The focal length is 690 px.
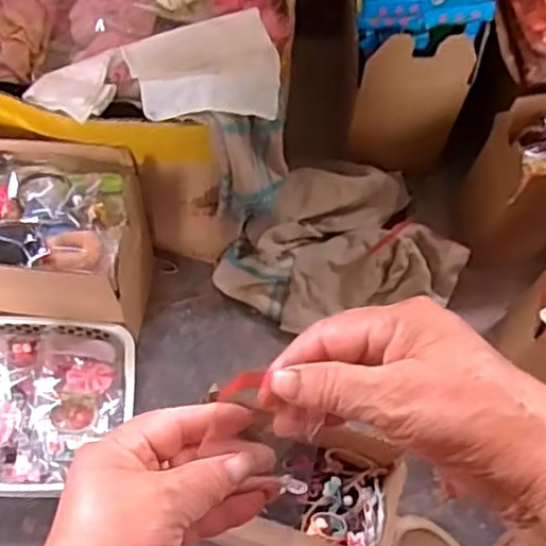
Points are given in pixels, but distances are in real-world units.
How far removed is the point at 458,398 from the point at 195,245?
63.1 centimetres

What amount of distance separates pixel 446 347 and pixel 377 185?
653mm

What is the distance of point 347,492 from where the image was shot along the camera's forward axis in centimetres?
70.1

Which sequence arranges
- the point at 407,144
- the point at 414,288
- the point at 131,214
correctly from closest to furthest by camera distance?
the point at 131,214
the point at 414,288
the point at 407,144

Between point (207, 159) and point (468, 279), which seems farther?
point (468, 279)

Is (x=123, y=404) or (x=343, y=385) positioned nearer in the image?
(x=343, y=385)

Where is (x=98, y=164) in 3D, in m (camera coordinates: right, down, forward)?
(-0.184, -0.113, 0.726)

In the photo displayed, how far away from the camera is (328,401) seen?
0.962 ft

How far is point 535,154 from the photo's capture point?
0.86 metres

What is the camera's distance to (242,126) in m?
0.72

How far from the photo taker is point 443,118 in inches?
36.70

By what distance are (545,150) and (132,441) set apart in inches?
28.82

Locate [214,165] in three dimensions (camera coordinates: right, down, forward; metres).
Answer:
(-0.064, -0.110, 0.739)

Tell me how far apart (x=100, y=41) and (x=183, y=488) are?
0.61 metres

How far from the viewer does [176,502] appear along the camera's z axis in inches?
10.75

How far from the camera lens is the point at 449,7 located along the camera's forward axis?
84.4 cm

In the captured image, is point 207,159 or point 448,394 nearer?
point 448,394

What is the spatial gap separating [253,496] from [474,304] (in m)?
0.66

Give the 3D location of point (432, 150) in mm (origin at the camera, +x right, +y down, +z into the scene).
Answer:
(206, -157, 989)

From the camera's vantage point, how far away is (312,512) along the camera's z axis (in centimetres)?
66.7

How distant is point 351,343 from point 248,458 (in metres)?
0.07

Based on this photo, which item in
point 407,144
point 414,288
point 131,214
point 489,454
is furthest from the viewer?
point 407,144

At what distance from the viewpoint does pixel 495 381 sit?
0.911 feet
